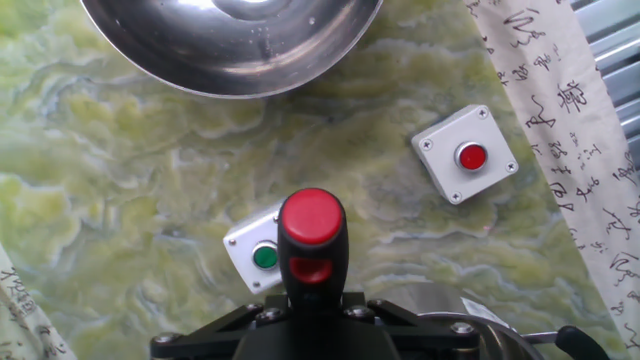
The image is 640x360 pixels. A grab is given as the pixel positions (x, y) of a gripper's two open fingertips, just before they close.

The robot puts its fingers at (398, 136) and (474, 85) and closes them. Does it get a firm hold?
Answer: No

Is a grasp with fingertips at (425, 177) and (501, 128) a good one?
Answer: Yes

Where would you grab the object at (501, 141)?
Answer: [[423, 175], [503, 130]]

